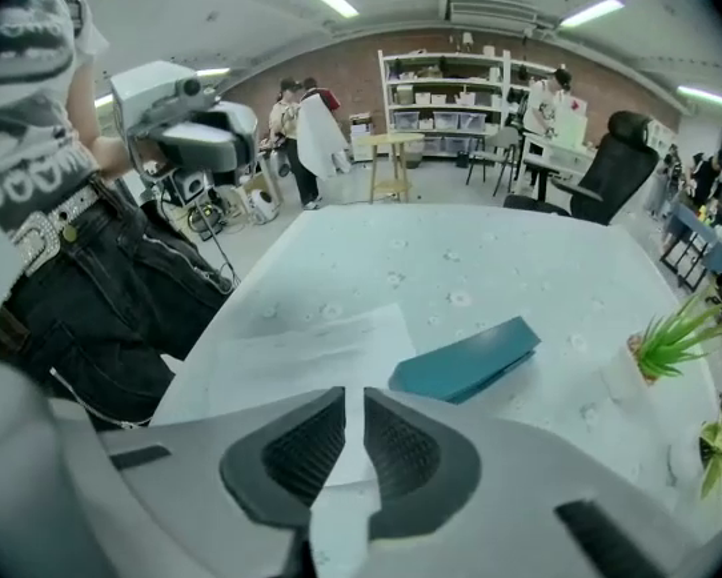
So how far away from us is the paper located at (312, 341) in this picture (millimeters)? Just the number. Answer: 204
Which is further off, the surface at (373, 268) or the flat teal wedge located at (465, 358)? Answer: surface at (373, 268)
Checking: how far is the surface at (264, 396) from my camera right now (millimeters)? Just the number. Answer: 167
How far does the camera sit from the surface at (396, 123) (millimeters)? Just the number. Answer: 2982
How far is the surface at (235, 405) from me, looking through this camera (millimeters)? Just the number. Answer: 161
Okay, the surface at (313, 265) versus the surface at (235, 243): which one's closer to the camera? Answer: surface at (313, 265)
